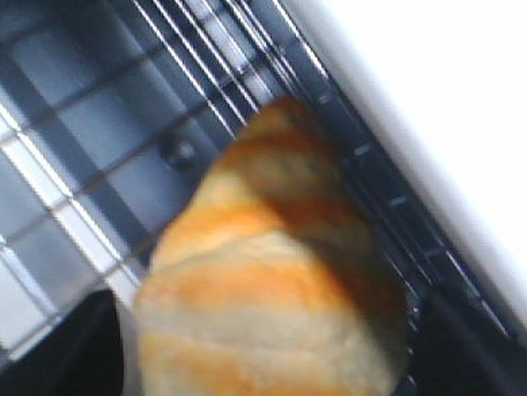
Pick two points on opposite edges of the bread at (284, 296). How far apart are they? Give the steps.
Physical size: about 7.8 cm
Edges: (137, 296), (407, 296)
Apparent size = 407 - 137 = 270 px
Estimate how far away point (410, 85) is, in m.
0.10
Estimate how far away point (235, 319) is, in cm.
16.7
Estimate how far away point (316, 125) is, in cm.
20.7
